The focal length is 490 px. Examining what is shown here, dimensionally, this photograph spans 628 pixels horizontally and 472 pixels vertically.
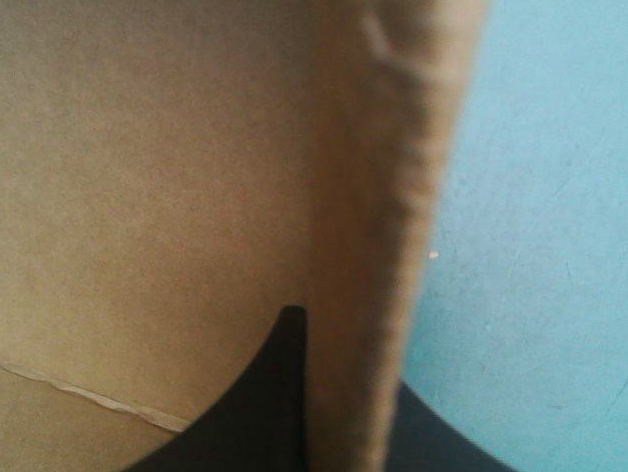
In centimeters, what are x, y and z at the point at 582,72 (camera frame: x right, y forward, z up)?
(13.7, 25.1, 8.4)

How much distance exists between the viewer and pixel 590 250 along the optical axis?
0.25m

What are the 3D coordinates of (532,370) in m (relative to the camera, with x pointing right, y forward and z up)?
(0.107, 0.248, -0.066)

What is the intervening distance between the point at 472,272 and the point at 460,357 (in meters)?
0.04

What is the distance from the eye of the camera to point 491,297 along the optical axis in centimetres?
25.1

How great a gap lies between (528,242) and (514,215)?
0.01 meters

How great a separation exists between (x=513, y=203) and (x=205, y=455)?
0.23 meters

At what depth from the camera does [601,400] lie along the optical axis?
242 millimetres

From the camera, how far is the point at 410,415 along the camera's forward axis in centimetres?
7.8

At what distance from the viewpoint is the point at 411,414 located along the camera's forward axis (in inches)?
3.05

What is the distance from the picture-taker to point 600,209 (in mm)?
246

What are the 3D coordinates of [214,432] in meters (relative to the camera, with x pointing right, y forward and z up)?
(-0.014, 0.071, -0.027)

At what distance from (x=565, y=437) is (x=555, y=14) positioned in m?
0.21

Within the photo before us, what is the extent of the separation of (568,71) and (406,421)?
240mm

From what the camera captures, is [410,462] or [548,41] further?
[548,41]

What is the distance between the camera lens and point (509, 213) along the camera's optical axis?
0.826 ft

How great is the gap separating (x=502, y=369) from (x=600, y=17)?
0.19 metres

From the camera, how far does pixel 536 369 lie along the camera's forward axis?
0.812 feet

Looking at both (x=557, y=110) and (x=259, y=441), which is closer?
(x=259, y=441)

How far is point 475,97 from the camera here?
10.10 inches

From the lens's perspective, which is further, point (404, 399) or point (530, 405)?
point (530, 405)
